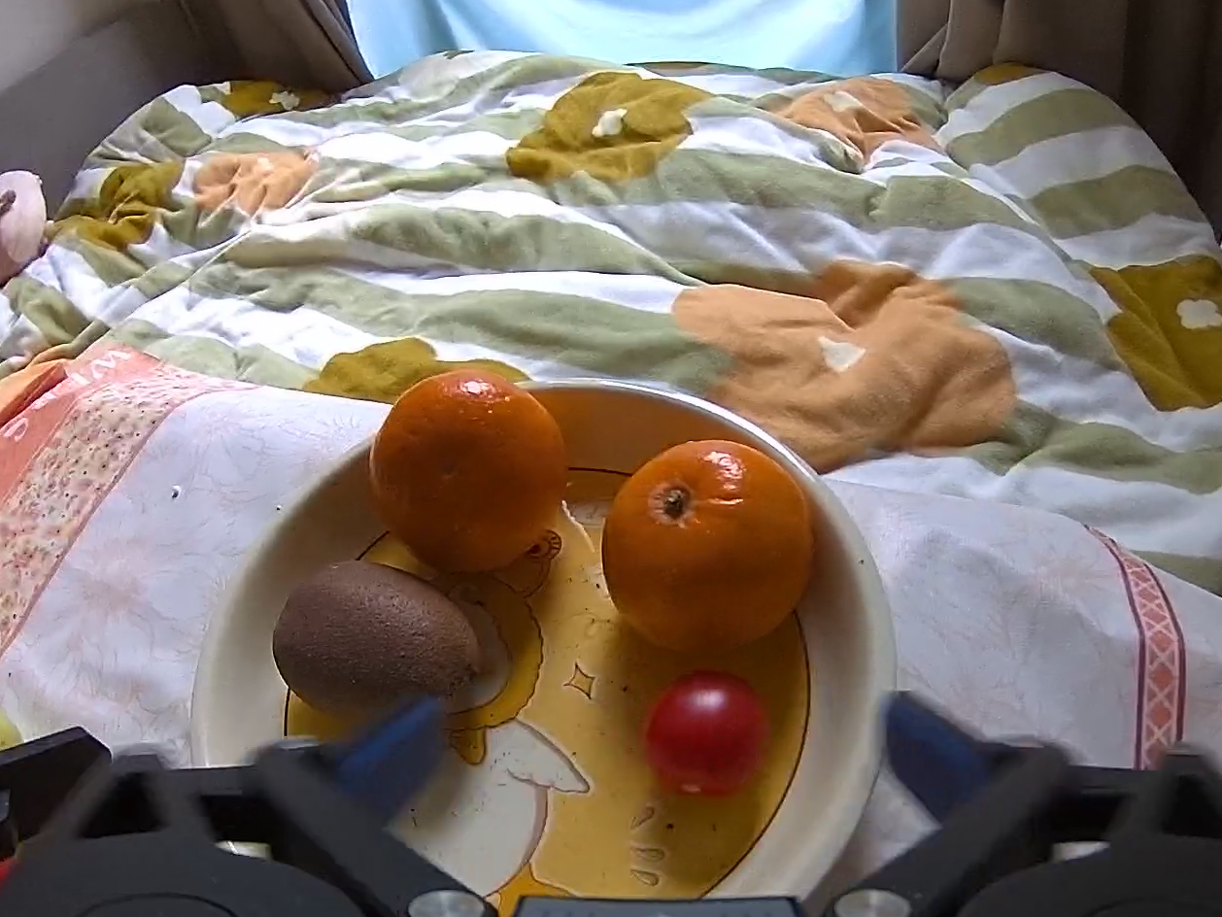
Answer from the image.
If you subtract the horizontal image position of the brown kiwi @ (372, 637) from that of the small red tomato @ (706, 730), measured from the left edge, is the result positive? yes
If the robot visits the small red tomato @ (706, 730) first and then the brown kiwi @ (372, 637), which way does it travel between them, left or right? left
